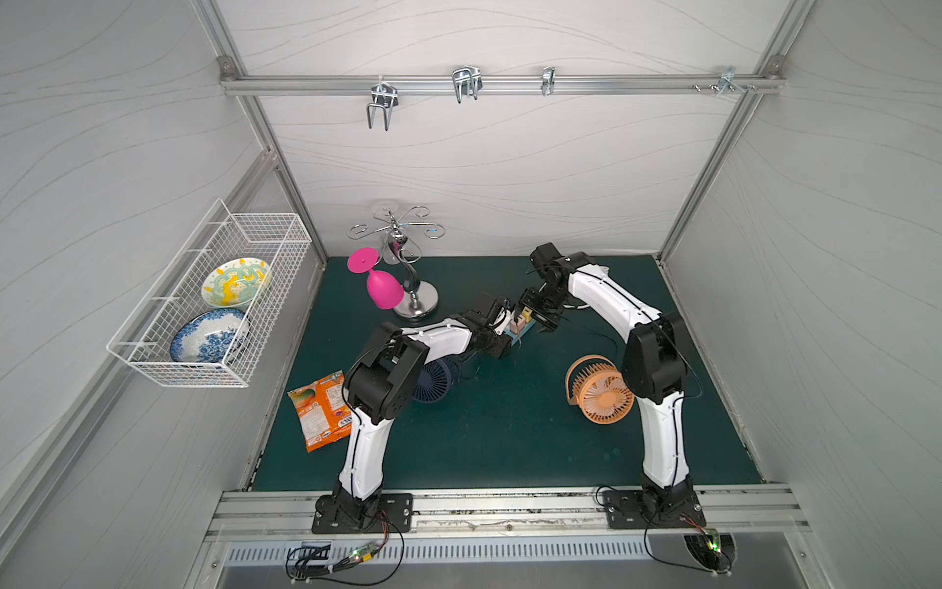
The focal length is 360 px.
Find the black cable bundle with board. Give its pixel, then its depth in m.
(308, 564), 0.701 m
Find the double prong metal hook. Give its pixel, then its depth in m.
(385, 95), 0.803 m
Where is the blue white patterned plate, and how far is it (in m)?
(204, 337), 0.634 m
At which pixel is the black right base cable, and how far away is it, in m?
(710, 572), 0.691 m
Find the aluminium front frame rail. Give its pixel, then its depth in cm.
(239, 516), 76.0 cm
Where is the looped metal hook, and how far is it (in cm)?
(467, 81), 78.2 cm
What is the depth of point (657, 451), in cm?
63.0
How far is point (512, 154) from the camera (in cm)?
99.7
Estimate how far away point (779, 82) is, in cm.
80.0
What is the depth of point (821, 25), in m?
0.719
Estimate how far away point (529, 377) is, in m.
0.946
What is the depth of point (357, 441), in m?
0.586
